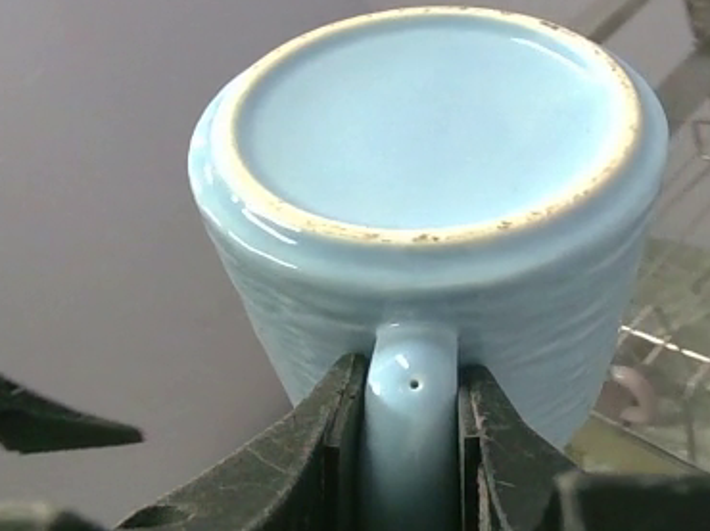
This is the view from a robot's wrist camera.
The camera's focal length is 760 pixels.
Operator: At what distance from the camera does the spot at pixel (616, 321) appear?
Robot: around 6.3 inches
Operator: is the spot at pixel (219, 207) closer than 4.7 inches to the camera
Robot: no
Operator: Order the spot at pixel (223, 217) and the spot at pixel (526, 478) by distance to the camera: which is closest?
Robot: the spot at pixel (526, 478)
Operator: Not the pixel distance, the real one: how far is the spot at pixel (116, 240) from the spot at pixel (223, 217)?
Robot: around 26.9 inches
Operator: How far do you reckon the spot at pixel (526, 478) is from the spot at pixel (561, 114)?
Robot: around 3.8 inches
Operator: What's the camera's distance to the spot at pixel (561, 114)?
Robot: around 6.2 inches
